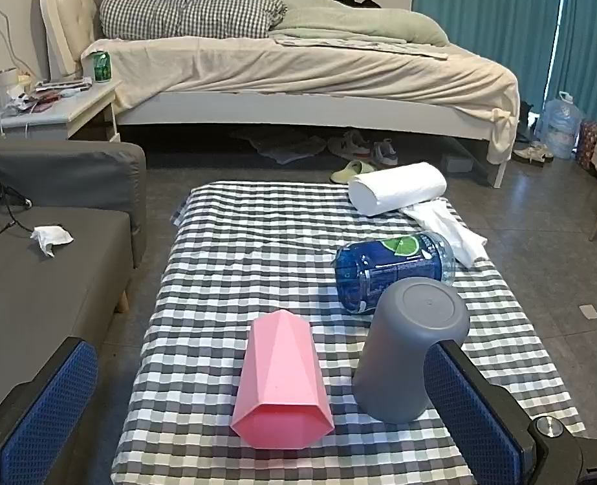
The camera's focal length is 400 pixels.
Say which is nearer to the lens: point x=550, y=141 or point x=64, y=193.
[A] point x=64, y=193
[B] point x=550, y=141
A
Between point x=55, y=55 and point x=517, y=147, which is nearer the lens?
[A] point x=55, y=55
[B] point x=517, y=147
A
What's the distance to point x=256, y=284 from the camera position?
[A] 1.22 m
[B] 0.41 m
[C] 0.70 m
B
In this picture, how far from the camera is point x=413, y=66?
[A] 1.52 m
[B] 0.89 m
A
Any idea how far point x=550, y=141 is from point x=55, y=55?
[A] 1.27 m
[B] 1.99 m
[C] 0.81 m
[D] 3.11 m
D
